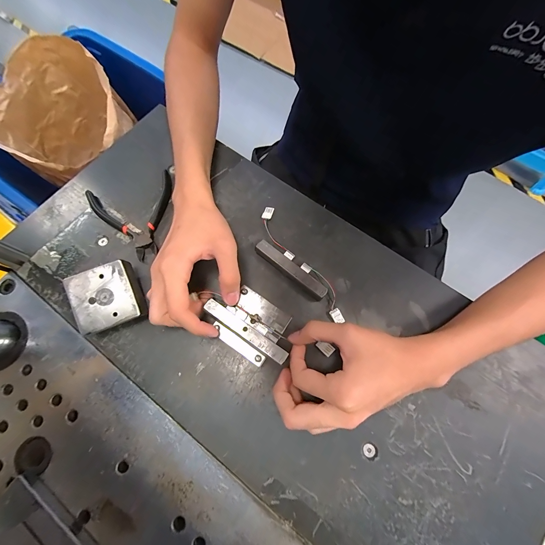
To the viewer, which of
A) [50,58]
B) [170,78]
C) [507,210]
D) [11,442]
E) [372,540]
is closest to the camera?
[372,540]

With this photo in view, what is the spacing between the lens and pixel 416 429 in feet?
0.88

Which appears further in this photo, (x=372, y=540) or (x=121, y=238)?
(x=121, y=238)

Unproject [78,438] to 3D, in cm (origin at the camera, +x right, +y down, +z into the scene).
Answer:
(-19.5, 16.6, 26.5)

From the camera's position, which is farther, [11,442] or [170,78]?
[170,78]

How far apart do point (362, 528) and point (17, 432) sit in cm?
35.0

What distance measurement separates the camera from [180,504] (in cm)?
24.8

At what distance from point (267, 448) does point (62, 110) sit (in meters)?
1.06

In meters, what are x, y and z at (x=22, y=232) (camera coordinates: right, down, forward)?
(-0.316, -0.050, 0.334)

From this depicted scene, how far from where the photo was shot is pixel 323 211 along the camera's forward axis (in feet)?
1.14

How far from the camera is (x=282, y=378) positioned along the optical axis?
9.98 inches

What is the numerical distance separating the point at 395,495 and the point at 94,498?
0.932ft

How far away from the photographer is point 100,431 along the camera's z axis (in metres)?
0.27

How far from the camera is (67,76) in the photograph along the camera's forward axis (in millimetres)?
769

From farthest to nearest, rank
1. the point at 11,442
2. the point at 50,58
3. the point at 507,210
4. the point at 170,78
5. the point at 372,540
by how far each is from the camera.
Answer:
the point at 50,58 → the point at 507,210 → the point at 170,78 → the point at 11,442 → the point at 372,540

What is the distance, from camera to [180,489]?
251 mm

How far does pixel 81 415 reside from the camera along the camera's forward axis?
0.27 meters

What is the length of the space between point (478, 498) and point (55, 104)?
121.0 centimetres

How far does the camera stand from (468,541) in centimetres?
24.1

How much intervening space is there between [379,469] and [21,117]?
105.7 centimetres

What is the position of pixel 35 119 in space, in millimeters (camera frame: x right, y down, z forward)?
(-656, -423, 732)

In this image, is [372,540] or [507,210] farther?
[507,210]

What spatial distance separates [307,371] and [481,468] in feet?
0.66
